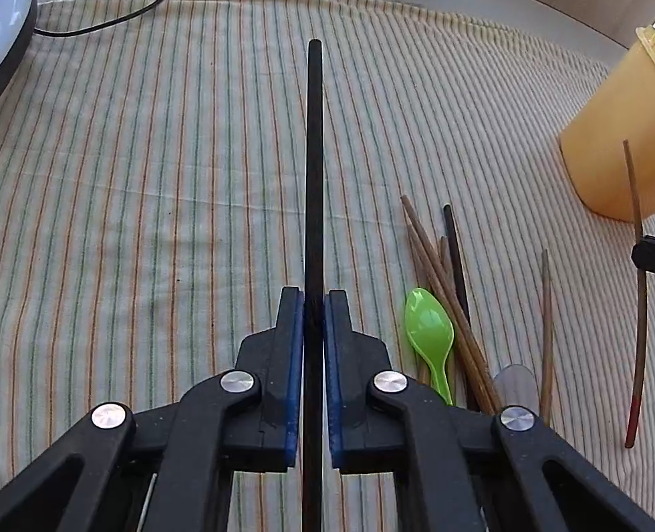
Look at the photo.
Tell me the distance from the camera to point (162, 366).
Answer:
About 0.172 metres
How far into the scene is point (342, 72), counting from the camera?
Answer:
About 0.273 metres
How far is point (342, 72) from point (385, 500)?
Answer:
About 0.273 metres
Checking: how far is point (544, 330) from point (204, 94)?
Answer:
About 0.265 metres
I'm trying to figure out if point (361, 35) or point (544, 330) is closer to the camera. Which?
Answer:
Point (544, 330)
Would point (385, 500) be more than 0.3 metres from the camera in this shot? Reply YES or NO.
Answer:
NO
